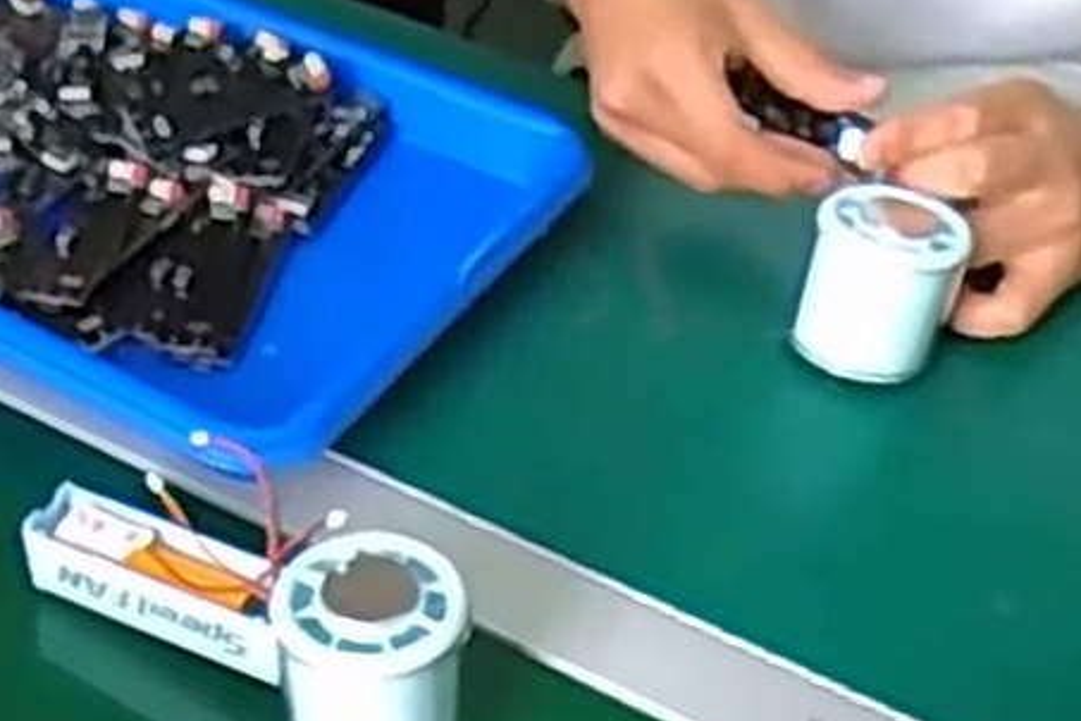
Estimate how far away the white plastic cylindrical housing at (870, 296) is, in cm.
68.8
